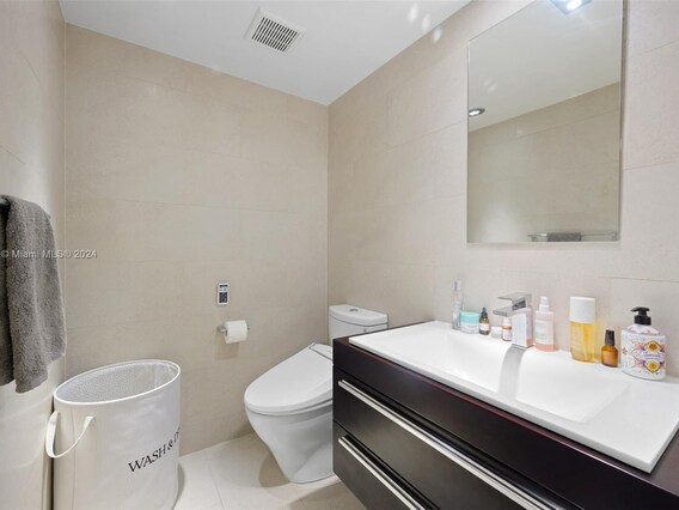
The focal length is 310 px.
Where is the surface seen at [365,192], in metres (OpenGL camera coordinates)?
(0.15, 0.37, -1.84)

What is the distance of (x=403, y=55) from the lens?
5.21ft

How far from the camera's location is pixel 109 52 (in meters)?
1.45

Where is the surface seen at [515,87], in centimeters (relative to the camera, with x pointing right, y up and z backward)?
(65, 62, -118)

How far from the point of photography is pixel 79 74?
1383 mm

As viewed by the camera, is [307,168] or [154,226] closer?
[154,226]

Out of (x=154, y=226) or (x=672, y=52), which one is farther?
(x=154, y=226)

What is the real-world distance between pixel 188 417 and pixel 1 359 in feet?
4.15

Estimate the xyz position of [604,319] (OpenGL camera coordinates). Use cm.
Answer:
(78, -19, -95)

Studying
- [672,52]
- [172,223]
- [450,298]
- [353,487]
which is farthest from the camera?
[172,223]

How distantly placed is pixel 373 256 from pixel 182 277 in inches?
41.5

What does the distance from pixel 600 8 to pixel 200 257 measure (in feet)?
6.14

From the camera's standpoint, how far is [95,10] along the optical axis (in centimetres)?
130

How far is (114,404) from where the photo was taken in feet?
3.64

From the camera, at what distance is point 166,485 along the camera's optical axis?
1276 millimetres

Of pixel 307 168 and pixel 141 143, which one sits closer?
pixel 141 143

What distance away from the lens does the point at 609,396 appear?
30.5 inches

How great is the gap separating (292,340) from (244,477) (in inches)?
29.5

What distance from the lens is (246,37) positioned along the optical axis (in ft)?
4.88

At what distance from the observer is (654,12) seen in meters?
0.87

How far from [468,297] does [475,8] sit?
1165mm

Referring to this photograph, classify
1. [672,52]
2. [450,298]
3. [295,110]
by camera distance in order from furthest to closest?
[295,110] > [450,298] > [672,52]

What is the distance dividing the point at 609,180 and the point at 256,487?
1.87 meters
